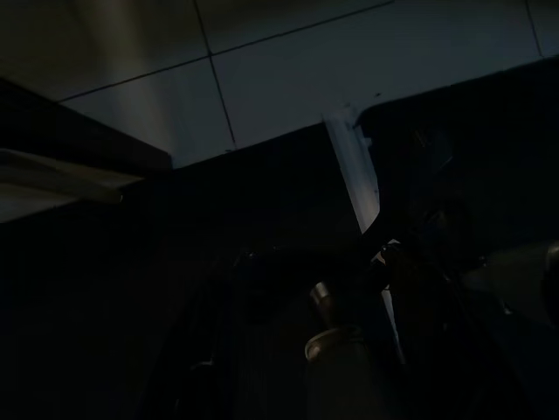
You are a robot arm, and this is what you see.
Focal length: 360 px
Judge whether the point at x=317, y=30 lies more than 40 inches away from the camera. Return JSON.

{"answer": false}

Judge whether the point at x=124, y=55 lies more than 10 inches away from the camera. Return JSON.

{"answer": true}

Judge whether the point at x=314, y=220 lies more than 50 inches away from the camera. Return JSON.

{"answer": false}

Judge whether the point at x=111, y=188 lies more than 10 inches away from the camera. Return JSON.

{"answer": true}

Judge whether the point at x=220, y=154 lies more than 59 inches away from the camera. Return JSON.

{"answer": false}

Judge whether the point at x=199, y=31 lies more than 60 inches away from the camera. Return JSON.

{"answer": false}

